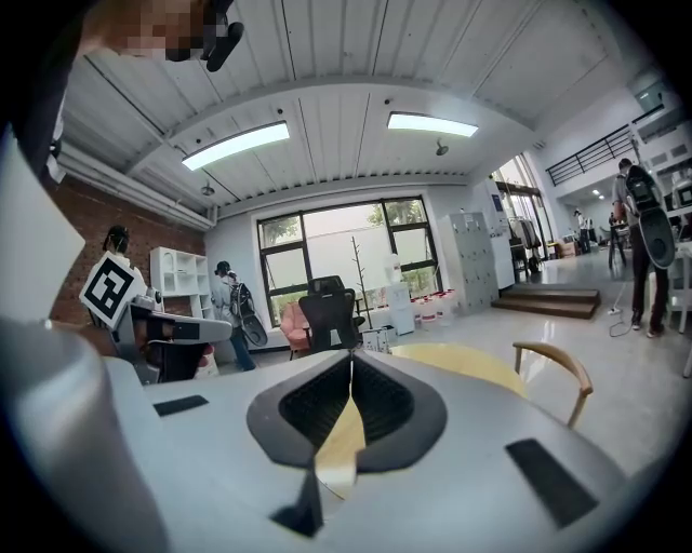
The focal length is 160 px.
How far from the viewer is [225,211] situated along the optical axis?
270.7cm

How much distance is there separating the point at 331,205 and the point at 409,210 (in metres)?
1.700

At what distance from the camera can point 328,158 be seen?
7.291 ft

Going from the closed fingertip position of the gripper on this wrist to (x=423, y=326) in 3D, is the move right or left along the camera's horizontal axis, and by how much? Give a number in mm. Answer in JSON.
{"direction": "right", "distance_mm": 1208}

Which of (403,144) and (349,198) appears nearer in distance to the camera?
(403,144)

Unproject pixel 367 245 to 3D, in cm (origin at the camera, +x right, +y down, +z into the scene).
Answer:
(32.5, -49.5, 325.3)

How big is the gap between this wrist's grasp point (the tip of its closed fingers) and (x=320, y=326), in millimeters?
1529

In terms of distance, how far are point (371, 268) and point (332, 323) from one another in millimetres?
1886

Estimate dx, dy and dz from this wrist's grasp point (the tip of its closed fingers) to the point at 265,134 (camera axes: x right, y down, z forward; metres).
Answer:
(-0.820, -1.367, 1.087)

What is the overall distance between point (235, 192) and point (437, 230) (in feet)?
13.018

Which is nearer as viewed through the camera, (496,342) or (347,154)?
(496,342)

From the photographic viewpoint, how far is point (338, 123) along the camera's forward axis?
1.597 metres

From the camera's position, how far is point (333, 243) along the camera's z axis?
3.206 meters

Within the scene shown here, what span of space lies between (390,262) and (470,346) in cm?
165.2

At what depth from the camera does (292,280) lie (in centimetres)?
311.9

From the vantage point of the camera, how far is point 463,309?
2595 mm

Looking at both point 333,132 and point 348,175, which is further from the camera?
point 348,175

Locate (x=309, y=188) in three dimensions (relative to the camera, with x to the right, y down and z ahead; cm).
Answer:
(-77.4, -153.7, 282.7)

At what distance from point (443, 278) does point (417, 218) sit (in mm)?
1406

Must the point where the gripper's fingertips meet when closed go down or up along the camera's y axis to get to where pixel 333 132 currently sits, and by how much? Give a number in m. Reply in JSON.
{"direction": "up", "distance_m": 1.831}

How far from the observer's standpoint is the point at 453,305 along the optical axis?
2.642 m

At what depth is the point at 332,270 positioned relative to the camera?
10.336 ft

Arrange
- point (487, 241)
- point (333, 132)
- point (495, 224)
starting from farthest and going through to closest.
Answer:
point (495, 224) → point (487, 241) → point (333, 132)

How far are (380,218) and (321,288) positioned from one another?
243.3 centimetres

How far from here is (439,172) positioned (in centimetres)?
294.8

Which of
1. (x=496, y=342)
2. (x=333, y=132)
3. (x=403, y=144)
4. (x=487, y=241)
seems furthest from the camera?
(x=487, y=241)

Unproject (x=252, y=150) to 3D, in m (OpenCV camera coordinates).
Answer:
(-1.306, -1.587, 1.677)
